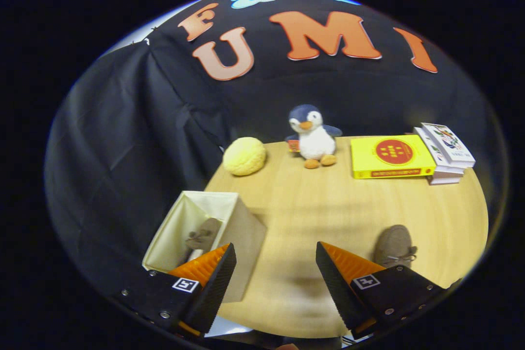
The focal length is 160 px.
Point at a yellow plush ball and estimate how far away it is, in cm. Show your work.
Position in the image: (244, 155)
Endpoints: (223, 156), (266, 156)
Size in the image = 266 - 223 = 43 px
Physical size ≈ 15.4 cm
Distance = focal length · physical size / size in the image = 160 · 15.4 / 43 = 57.3 cm
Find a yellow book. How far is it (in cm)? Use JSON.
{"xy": [391, 156], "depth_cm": 38.2}
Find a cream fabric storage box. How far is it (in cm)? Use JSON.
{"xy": [246, 233], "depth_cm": 31.6}
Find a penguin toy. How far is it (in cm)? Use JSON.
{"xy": [313, 136], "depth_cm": 46.9}
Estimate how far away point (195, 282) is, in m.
0.064
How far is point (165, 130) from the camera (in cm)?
71.9
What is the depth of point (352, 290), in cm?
6.1
